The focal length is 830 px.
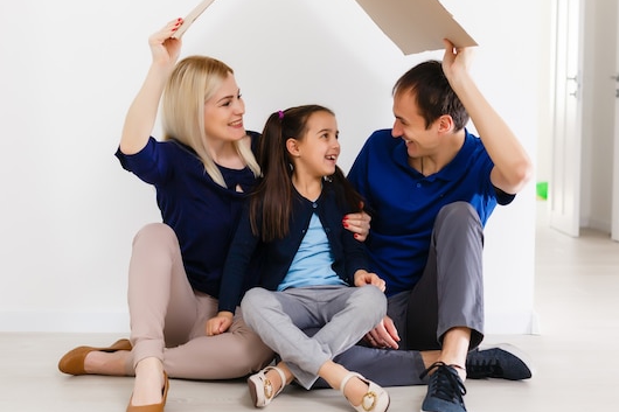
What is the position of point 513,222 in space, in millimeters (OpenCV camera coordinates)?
(578, 46, 2328)

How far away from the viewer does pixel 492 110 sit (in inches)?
68.5

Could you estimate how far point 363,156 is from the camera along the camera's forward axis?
2071 mm

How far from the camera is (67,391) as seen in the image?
1.80 m

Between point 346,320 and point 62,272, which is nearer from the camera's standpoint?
point 346,320

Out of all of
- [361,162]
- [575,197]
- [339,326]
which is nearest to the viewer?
[339,326]

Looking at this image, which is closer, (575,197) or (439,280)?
(439,280)

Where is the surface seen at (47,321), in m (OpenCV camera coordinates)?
(-0.75, 0.33, 2.39)

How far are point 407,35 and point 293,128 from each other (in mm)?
350

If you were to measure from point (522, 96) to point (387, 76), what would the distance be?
15.2 inches

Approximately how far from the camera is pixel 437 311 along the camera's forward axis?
6.06 ft

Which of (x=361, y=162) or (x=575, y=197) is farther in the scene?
(x=575, y=197)

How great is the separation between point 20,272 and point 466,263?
1.34 metres

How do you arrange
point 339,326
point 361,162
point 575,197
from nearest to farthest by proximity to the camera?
point 339,326 → point 361,162 → point 575,197

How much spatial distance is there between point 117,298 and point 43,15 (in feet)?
2.72

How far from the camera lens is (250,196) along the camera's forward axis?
6.38 ft

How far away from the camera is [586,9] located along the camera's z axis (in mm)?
5412

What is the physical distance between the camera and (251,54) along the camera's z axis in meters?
2.32

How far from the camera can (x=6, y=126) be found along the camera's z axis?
7.79ft

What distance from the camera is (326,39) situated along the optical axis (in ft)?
7.55

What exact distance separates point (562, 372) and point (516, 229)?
1.68 ft

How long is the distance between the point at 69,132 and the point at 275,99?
592 mm

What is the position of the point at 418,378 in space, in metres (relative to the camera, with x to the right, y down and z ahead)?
(0.24, 0.39, 1.84)
